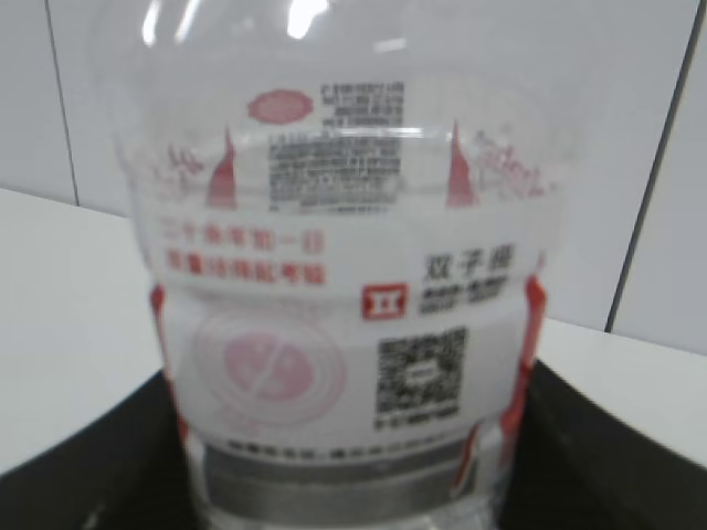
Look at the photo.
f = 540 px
depth at the spot at (x=642, y=339) (meters) = 0.312
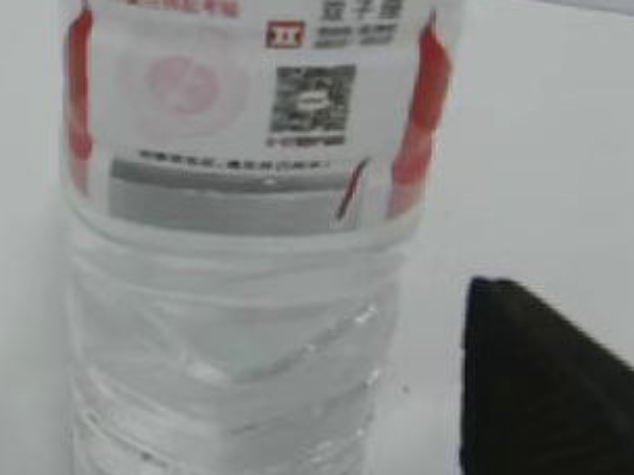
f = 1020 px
depth at the spot at (x=391, y=146) (meters) = 0.150
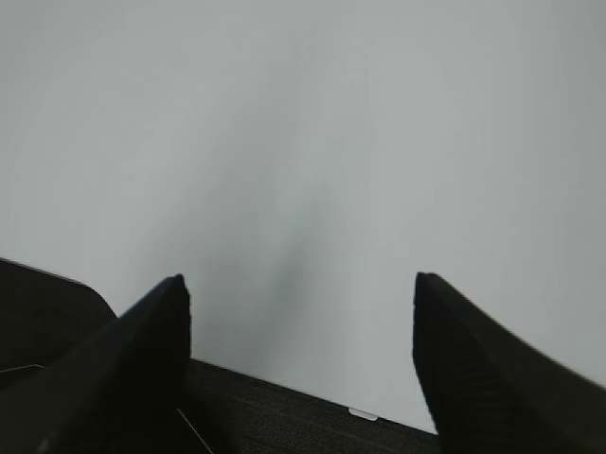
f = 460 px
depth at the spot at (x=173, y=355) (meters) = 0.105
